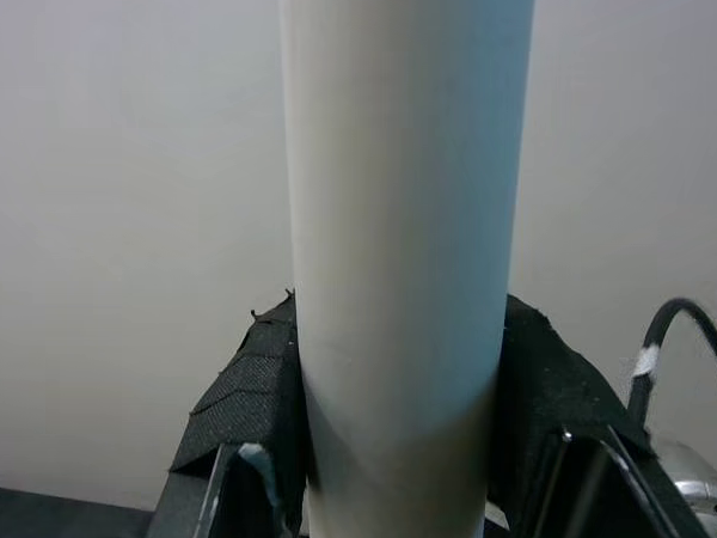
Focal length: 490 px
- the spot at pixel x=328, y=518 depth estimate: 3.1 inches
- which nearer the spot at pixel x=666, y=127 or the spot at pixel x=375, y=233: The spot at pixel x=375, y=233
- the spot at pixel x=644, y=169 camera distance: 15.0 inches
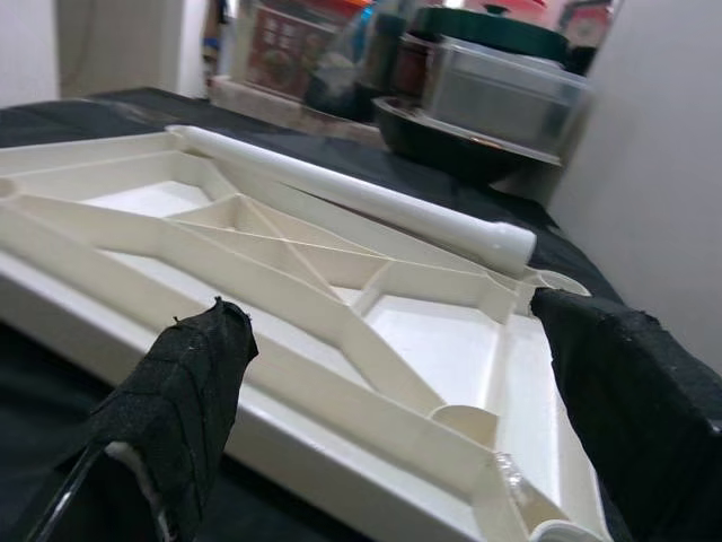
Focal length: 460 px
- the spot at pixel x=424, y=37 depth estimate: 34.1 inches
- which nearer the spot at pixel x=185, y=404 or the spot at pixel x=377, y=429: The spot at pixel x=185, y=404
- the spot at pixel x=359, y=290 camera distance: 13.0 inches
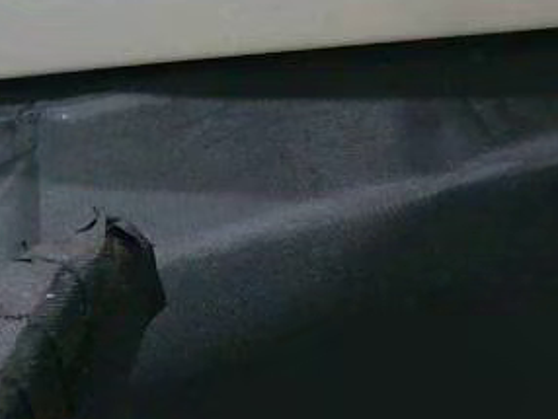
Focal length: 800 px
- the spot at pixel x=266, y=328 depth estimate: 6.8 inches
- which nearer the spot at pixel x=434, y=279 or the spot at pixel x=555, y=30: The spot at pixel x=434, y=279
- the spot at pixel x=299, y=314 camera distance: 6.8 inches
